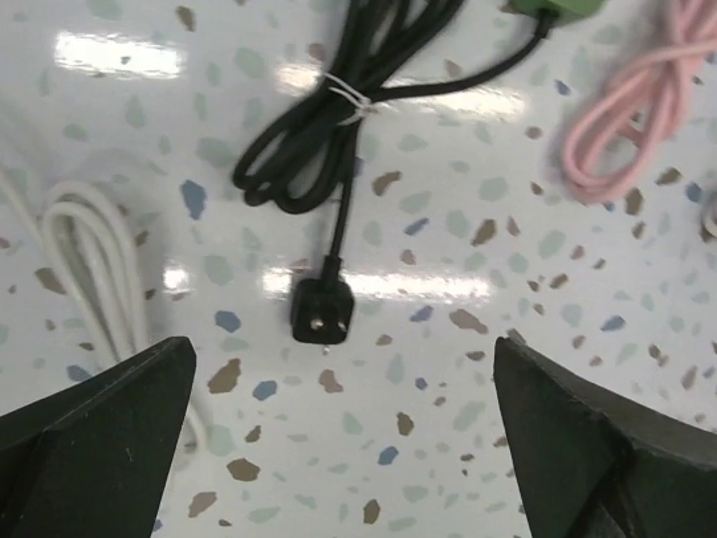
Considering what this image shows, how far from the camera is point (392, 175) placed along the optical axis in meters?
0.303

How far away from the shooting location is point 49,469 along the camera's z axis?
0.082 m

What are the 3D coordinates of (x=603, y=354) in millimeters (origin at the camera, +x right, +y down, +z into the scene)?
(179, 62, 373)

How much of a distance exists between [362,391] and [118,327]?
153 millimetres

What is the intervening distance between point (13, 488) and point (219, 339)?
0.236 meters

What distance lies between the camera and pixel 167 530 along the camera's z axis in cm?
33.3

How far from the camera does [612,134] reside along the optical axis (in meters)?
0.327

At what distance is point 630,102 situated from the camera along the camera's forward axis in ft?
1.014

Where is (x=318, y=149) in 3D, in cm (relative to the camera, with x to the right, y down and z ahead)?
(-2.1, -6.2, 26.8)

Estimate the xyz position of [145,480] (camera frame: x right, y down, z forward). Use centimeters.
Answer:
(-4.8, 4.7, 11.6)

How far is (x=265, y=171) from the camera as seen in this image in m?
0.257

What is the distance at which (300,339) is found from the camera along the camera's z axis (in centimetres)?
29.9

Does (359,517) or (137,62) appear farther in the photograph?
(359,517)

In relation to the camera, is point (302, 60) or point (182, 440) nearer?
point (302, 60)

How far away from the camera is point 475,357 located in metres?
0.349

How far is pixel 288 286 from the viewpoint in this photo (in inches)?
12.09

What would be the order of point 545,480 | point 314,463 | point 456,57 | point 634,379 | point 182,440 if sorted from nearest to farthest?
1. point 545,480
2. point 456,57
3. point 182,440
4. point 314,463
5. point 634,379

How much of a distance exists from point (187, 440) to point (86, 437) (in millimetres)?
239

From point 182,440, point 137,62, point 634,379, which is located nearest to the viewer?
point 137,62

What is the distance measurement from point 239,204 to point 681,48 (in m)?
0.259

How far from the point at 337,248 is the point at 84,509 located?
20.5cm

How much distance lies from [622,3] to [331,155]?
0.205 meters

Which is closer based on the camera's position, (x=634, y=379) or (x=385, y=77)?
(x=385, y=77)
